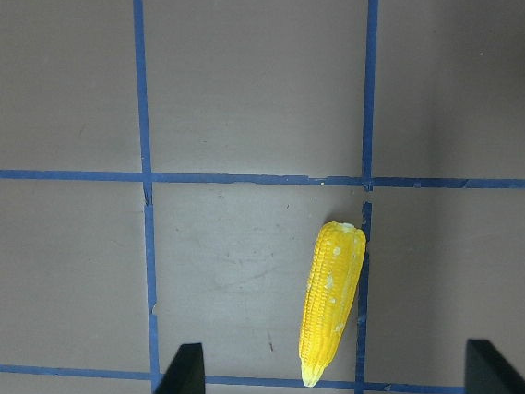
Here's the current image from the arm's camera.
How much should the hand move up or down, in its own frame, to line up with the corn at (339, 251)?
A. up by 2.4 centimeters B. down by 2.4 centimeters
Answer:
B
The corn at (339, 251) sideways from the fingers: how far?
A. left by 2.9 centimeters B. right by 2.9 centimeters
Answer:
B
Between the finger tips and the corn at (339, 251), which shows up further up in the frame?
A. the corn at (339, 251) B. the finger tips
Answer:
A
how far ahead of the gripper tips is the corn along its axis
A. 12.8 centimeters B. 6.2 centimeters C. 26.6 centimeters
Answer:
C
